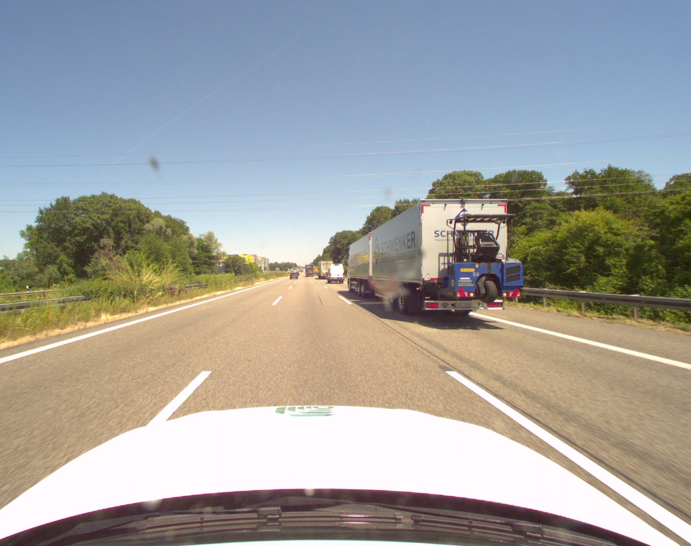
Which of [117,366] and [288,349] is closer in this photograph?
[117,366]

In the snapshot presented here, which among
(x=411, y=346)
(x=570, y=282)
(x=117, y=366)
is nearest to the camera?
(x=117, y=366)

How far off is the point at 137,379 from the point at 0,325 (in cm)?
594

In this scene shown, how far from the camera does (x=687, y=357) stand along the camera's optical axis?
702 centimetres

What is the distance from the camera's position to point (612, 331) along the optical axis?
989cm

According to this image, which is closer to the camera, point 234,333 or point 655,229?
point 234,333

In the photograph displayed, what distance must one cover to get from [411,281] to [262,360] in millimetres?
6852

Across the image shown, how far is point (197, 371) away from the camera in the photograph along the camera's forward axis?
17.9ft

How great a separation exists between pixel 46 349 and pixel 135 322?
4.08 m

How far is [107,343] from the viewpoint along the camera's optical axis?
7473 millimetres

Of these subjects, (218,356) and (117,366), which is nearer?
(117,366)

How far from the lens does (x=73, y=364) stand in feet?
18.8

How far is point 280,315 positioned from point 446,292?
220 inches

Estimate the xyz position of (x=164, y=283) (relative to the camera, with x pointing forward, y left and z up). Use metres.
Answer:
(18.62, 9.97, -0.57)

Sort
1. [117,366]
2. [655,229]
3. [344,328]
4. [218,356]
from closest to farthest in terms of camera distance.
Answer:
[117,366]
[218,356]
[344,328]
[655,229]

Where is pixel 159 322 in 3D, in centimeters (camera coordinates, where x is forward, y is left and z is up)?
(1088, 598, -157)

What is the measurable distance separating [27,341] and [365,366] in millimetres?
7993

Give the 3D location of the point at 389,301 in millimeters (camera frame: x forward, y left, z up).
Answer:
(16370, -1837, -1237)

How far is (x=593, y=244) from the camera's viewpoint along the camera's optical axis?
721 inches

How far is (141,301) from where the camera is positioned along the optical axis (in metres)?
15.1

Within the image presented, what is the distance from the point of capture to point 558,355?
6.95m

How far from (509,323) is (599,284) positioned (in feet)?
26.5

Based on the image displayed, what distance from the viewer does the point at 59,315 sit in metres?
9.38
